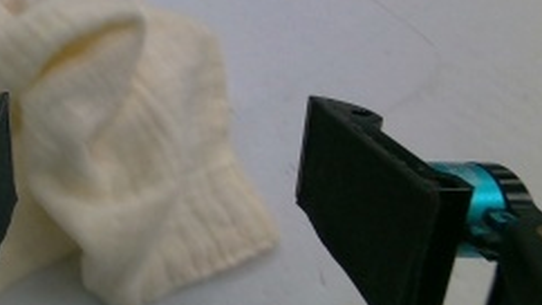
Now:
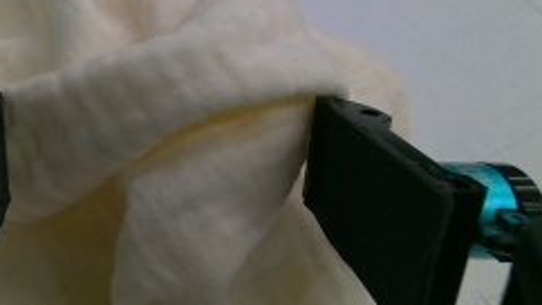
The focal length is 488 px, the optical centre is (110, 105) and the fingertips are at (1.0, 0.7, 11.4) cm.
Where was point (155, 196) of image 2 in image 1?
[35, 101]
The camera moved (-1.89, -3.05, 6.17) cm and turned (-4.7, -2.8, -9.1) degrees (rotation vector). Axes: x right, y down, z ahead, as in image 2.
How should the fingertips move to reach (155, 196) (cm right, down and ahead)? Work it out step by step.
Same point in image 1: (35, 101)
Lens distortion: small
Corrected for the turn = (35, 101) rotated by (4.7, 2.8, 9.1) degrees = (64, 51)
Parallax in y = 51 - 196 = -145 px
Pixels from centre = 51 - 105 = -54 px
Depth = (focal length × move down - pixels from centre × move ahead) / parallax = (488 × (-3.05) - (-54) × 6.17) / (-145) = (-1488.4 - (-333.18)) / (-145) = -1155.22 / (-145) = 8.0 cm
Right of the camera = (x - centre x) × depth / focal length = (155 - 110) × 8.0 / 488 = 0.7 cm
Down from the camera = (y - centre y) × depth / focal length = (196 - 105) × 8.0 / 488 = 1.5 cm
Offset = (right, down, depth) - fingertips = (0.7, 1.5, 8.0) - (1.0, 0.7, 11.4) = (-0.3, 0.8, -3.4) cm
Is that point where the fingertips would close? maybe
